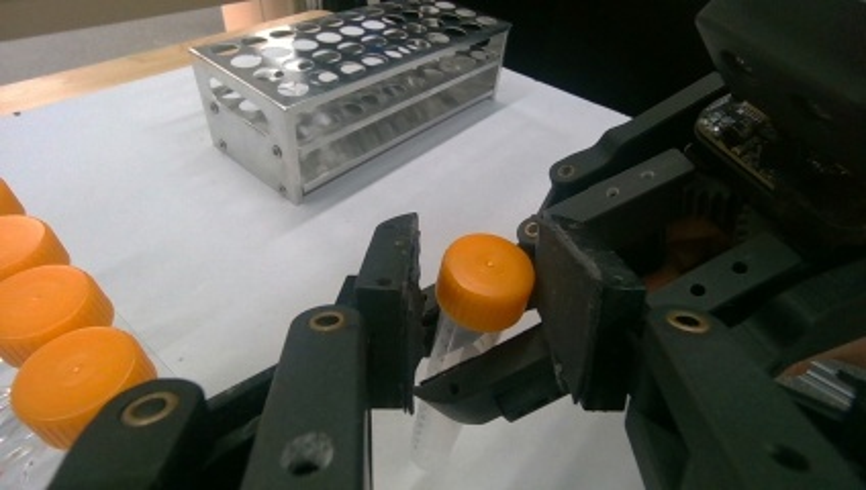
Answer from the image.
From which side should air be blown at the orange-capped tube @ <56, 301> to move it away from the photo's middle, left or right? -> Right.
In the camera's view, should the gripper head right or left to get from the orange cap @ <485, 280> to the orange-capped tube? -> Left.
